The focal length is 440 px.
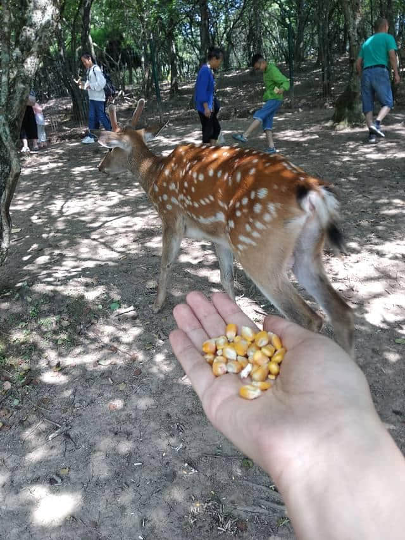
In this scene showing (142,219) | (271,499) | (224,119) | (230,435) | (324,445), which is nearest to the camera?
(324,445)

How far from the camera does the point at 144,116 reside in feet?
45.7

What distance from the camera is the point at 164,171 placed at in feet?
13.2

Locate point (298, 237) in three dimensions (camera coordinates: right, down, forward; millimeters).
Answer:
(611, -206, 2791)

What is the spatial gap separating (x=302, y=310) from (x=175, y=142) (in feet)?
26.1

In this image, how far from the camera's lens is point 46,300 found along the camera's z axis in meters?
4.10

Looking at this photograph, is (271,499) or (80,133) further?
(80,133)

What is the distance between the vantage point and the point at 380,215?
5.23 metres

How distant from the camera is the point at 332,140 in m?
8.54

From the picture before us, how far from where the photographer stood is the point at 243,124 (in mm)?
11039

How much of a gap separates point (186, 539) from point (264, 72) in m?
7.52

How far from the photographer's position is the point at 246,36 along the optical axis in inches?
1098

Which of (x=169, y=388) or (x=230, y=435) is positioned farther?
(x=169, y=388)

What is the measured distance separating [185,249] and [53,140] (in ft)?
27.3

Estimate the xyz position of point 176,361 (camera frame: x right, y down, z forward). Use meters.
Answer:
(-0.20, 0.70, 3.38)

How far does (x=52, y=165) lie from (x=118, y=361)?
7140 millimetres

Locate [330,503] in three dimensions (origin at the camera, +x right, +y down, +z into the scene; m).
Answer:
(0.39, 0.71, 1.34)

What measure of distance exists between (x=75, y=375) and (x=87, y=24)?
1270 centimetres

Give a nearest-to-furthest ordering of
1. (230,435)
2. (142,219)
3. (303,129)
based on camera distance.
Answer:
(230,435) → (142,219) → (303,129)

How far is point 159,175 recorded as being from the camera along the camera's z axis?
412 cm

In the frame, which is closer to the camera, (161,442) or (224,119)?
(161,442)

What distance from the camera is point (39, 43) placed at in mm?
3838

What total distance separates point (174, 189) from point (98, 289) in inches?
50.5
